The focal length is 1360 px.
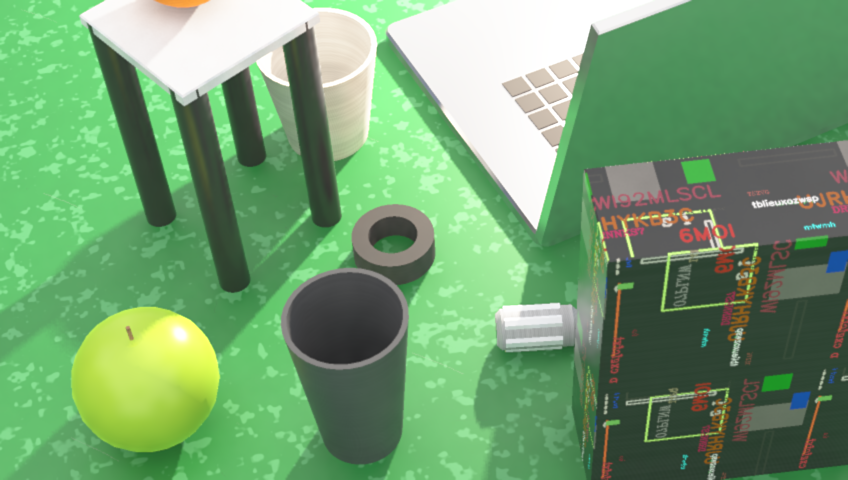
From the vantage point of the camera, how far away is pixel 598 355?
0.67 metres

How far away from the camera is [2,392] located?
83.1 centimetres

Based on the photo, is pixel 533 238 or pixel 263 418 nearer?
pixel 263 418

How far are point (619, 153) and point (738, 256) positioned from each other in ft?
0.68

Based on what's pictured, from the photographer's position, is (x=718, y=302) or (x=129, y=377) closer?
(x=718, y=302)

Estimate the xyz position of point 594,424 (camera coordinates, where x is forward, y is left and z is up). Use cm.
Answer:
(71.1, -8.9, -9.6)

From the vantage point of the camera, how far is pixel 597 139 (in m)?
0.78

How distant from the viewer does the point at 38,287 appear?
2.903ft

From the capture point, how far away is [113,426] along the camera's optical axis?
751 mm

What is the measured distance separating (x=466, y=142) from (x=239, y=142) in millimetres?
156

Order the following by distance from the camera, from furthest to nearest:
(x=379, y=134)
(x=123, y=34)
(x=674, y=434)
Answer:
(x=379, y=134)
(x=123, y=34)
(x=674, y=434)

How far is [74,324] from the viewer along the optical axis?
0.86m

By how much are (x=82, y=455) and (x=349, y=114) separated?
28.3 cm

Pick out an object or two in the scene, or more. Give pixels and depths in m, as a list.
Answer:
- cup (350,334): 0.773 m

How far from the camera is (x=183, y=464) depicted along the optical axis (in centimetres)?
79.0

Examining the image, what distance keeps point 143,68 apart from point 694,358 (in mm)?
341

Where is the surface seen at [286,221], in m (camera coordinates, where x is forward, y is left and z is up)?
(0.912, 0.092, 0.012)

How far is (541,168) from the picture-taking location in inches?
36.04
